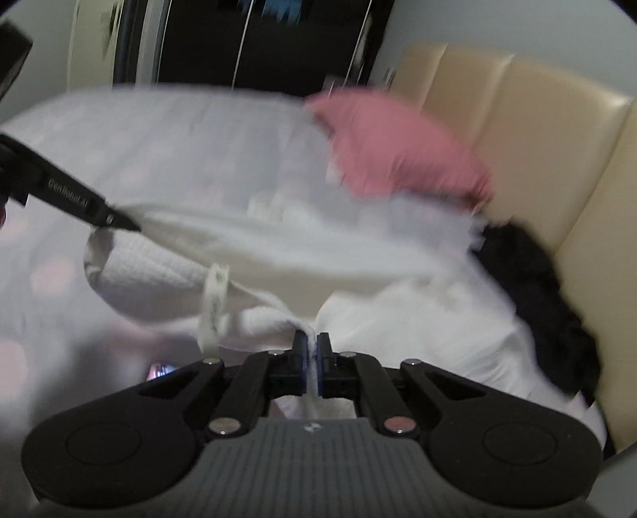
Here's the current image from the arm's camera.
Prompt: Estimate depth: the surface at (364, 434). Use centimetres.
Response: roughly 5.5 cm

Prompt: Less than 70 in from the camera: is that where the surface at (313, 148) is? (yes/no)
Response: yes

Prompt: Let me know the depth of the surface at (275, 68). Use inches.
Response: roughly 74.3 in

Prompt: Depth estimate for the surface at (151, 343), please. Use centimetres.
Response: roughly 26.3 cm

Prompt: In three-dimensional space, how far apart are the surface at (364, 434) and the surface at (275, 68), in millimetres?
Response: roughly 2422 mm

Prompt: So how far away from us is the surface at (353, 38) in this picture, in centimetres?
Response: roughly 177.4 cm

